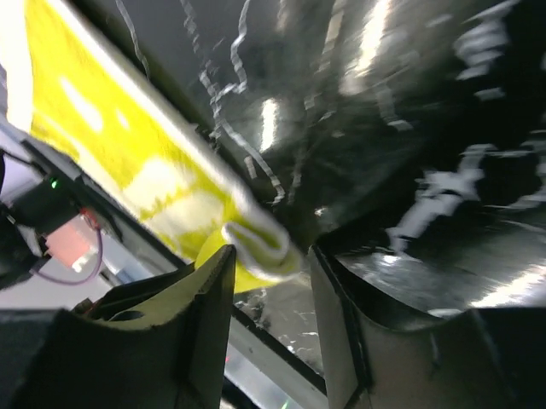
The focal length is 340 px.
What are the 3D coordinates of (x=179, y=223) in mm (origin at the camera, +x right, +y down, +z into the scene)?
(-60, 10, 209)

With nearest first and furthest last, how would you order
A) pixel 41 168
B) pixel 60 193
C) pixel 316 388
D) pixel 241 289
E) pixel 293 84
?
pixel 293 84 < pixel 241 289 < pixel 316 388 < pixel 60 193 < pixel 41 168

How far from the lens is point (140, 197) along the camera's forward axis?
219 millimetres

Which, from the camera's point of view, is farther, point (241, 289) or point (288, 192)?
point (241, 289)

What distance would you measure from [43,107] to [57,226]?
0.943 ft

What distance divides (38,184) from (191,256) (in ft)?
1.050

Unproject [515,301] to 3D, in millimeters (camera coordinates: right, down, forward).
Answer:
(70, 27, 96)

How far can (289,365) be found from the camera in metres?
0.324

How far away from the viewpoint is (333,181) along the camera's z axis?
0.113 m

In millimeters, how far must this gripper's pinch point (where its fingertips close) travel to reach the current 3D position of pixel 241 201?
26

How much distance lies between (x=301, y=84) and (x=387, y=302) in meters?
0.064

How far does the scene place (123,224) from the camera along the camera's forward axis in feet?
1.321

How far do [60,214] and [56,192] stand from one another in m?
0.029

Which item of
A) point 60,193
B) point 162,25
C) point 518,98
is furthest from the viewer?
point 60,193

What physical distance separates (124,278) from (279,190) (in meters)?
0.764

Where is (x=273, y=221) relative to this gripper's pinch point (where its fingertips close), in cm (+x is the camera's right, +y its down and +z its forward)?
(0.0, -1.3, 0.5)

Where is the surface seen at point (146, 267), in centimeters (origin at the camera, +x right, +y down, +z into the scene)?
(-18.6, 8.4, 47.5)

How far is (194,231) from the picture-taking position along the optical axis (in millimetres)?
203

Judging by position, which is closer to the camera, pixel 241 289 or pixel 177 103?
pixel 177 103

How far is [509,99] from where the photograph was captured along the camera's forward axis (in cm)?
6.5

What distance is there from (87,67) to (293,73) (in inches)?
4.45

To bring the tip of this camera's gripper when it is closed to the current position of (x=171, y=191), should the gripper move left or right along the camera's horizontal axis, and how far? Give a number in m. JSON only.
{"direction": "left", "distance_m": 0.056}

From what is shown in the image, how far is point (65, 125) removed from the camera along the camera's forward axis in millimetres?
210

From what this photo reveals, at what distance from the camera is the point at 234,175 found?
0.151 m

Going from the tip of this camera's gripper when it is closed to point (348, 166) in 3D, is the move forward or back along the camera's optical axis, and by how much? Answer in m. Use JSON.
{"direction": "back", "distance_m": 0.045}

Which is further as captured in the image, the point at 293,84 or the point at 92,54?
the point at 92,54

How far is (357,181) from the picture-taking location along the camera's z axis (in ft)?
0.349
